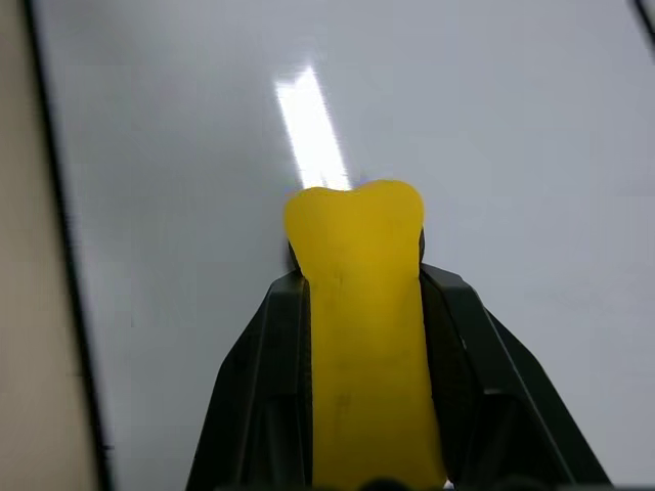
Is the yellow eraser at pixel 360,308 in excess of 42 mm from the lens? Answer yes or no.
Yes
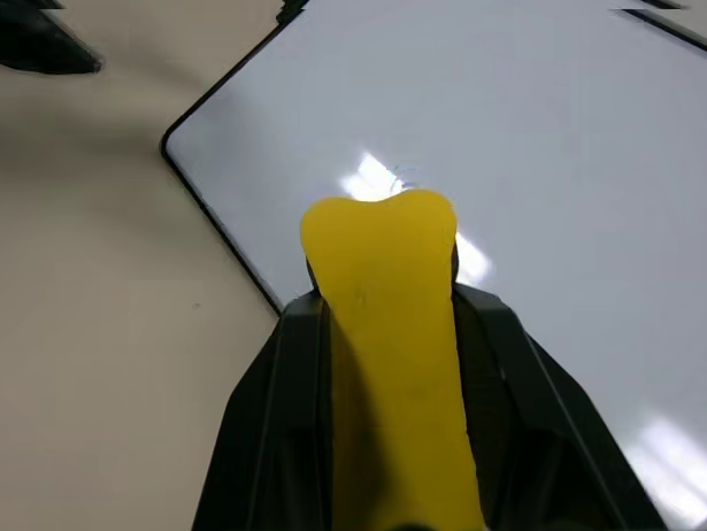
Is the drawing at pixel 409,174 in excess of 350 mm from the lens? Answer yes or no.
No
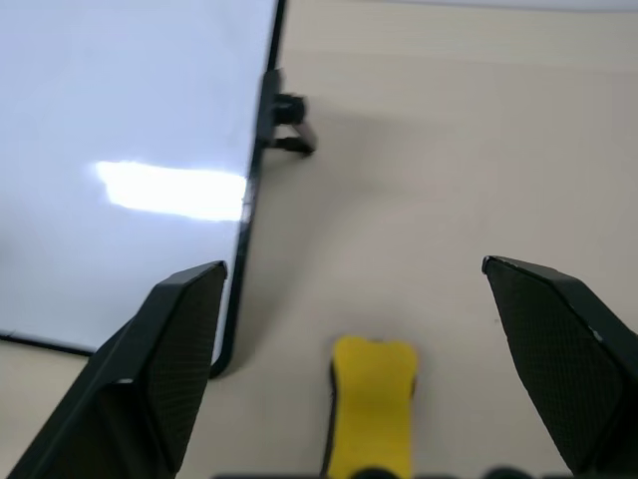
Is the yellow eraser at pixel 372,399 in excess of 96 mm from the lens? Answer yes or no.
Yes
